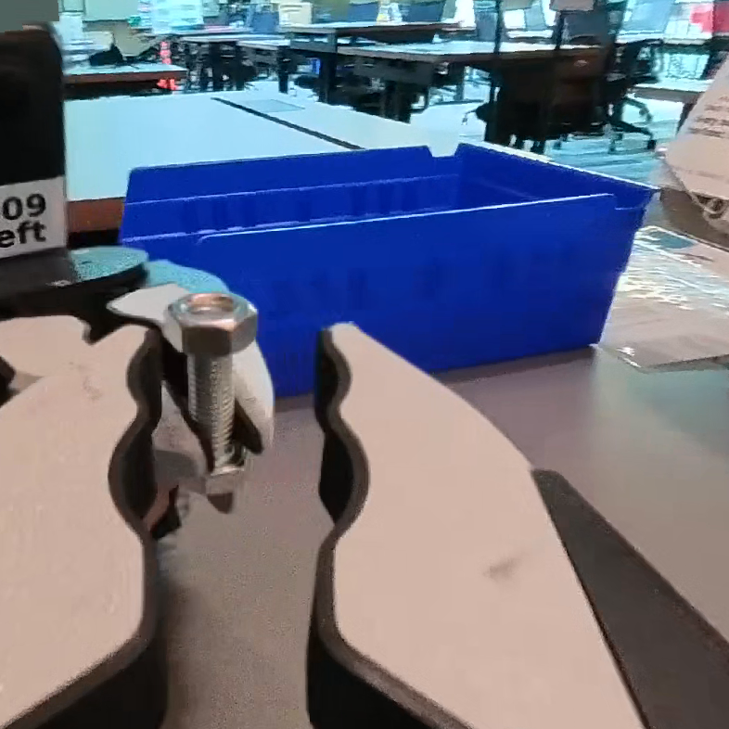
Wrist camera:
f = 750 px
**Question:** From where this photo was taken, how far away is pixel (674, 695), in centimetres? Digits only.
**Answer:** 7.3

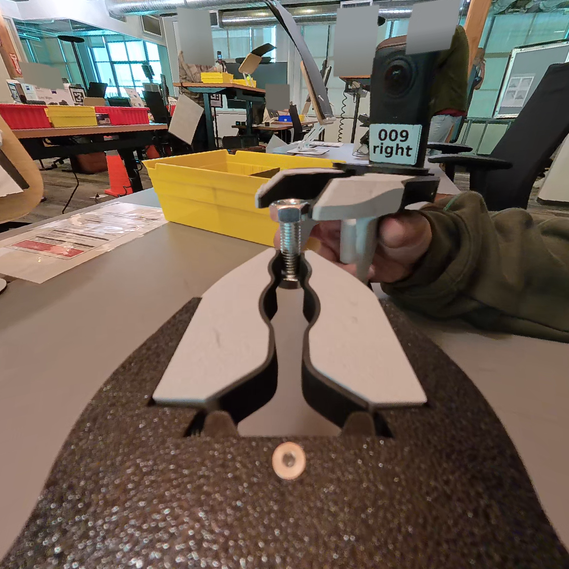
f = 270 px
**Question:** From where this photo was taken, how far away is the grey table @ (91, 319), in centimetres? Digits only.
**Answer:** 26.9

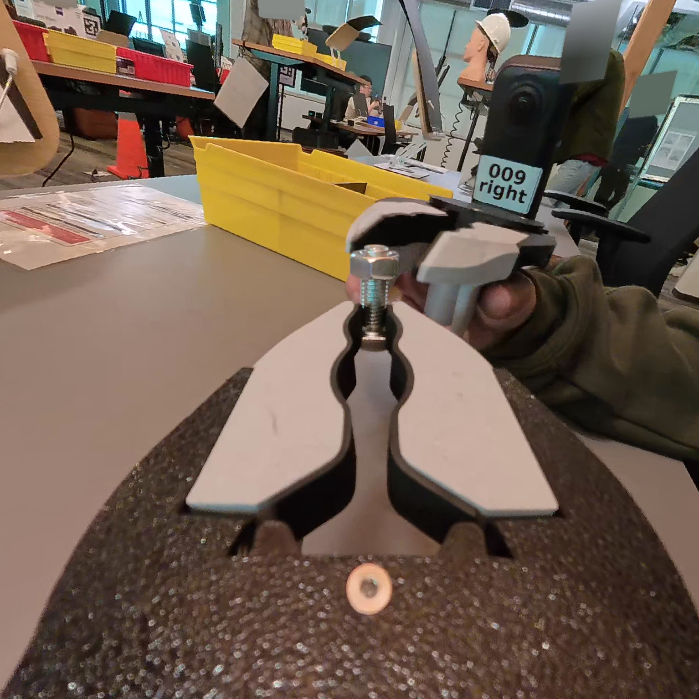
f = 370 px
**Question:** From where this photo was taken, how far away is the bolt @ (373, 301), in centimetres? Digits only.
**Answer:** 12.6

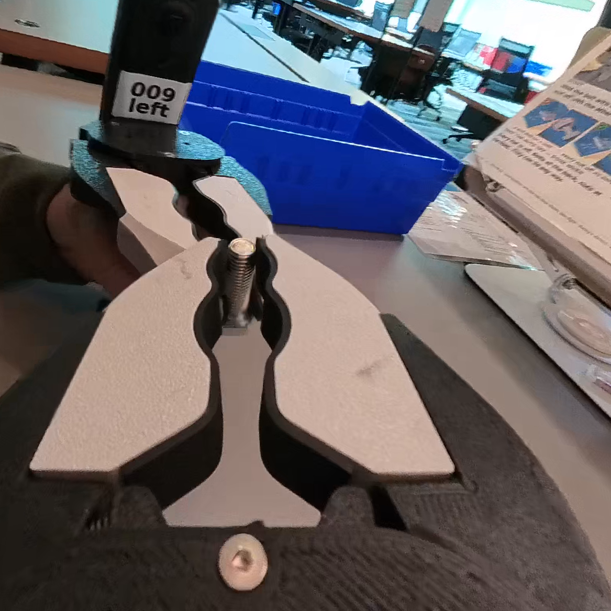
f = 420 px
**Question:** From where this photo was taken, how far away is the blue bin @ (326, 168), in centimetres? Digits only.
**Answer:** 40.7

